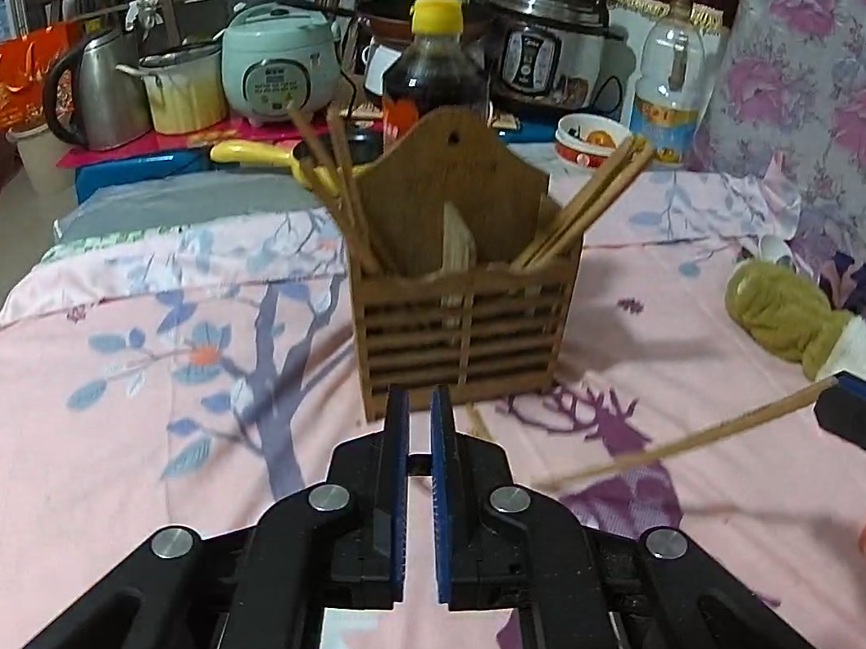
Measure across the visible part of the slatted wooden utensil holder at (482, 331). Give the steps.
True span ≈ 20.1 cm
Edges: (450, 109), (478, 399)
Span in the image = √((478 − 450)² + (399 − 109)²) = 291 px
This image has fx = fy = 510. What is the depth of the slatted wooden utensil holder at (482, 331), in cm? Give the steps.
Distance from the camera = focal length × true span ÷ span in the image = 510 × 20.1 ÷ 291 = 35.2 cm
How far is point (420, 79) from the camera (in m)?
0.310
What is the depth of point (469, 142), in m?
0.318
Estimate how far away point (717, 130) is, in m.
0.688
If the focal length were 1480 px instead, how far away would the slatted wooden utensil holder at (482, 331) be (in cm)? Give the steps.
Distance from the camera = focal length × true span ÷ span in the image = 1480 × 20.1 ÷ 291 = 102.2 cm
